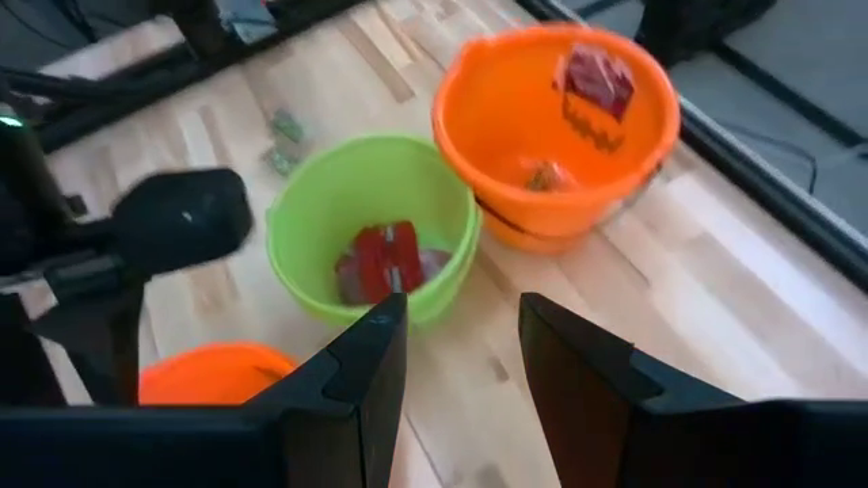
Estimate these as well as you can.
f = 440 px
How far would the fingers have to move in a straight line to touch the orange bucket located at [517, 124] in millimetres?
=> 331 millimeters
